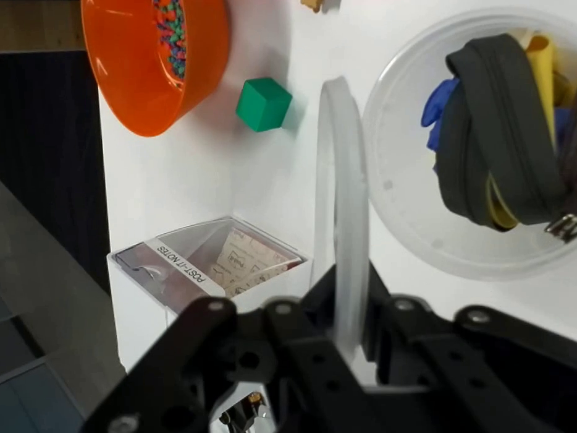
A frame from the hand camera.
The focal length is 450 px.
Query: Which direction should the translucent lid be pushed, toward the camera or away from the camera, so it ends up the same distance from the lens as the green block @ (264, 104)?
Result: away from the camera
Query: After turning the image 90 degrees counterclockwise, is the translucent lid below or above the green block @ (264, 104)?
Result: above
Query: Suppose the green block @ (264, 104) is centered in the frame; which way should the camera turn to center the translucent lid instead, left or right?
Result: right
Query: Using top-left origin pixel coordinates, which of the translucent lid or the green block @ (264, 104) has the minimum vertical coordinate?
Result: the green block
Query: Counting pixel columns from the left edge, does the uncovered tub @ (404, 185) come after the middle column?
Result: yes
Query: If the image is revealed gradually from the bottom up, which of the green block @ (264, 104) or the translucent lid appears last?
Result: the green block
